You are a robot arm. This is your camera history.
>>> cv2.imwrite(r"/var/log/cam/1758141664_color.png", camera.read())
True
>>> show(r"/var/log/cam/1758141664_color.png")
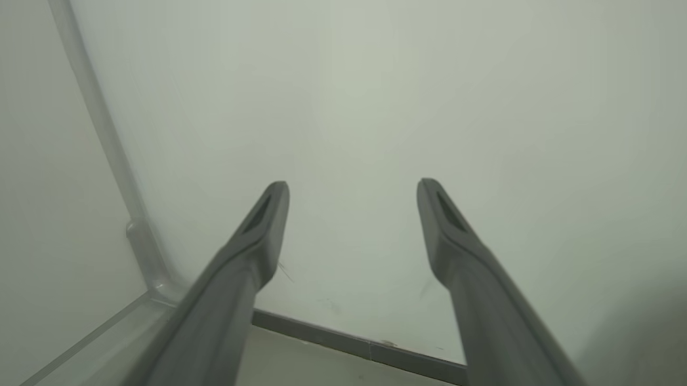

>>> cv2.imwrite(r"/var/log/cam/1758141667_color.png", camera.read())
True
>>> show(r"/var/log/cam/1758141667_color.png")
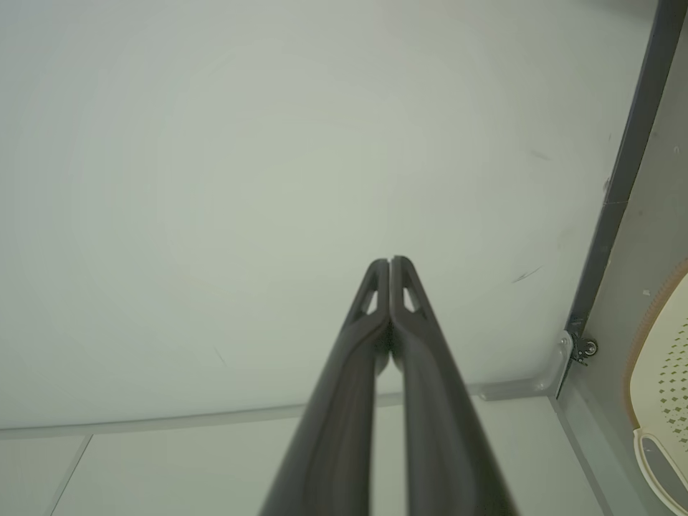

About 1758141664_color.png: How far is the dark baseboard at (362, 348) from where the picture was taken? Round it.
58 centimetres
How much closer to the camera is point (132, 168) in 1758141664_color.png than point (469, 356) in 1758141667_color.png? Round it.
18 centimetres
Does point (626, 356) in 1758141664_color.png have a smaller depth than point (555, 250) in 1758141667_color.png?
Yes
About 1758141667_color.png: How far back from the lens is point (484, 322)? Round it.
75 centimetres
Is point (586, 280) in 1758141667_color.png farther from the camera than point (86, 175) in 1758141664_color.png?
Yes
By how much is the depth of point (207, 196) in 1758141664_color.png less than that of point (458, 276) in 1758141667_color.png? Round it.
10 centimetres
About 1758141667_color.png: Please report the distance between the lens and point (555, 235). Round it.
63 centimetres
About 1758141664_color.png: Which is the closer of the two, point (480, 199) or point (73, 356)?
Point (480, 199)
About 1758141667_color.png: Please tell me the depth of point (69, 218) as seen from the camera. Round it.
61 centimetres
